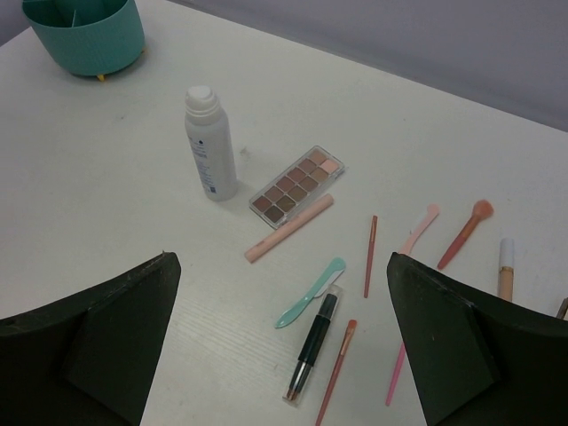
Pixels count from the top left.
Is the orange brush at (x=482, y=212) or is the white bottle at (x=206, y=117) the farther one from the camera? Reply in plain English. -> I think the orange brush.
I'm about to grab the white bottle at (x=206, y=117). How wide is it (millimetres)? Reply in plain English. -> That'd be about 40 mm.
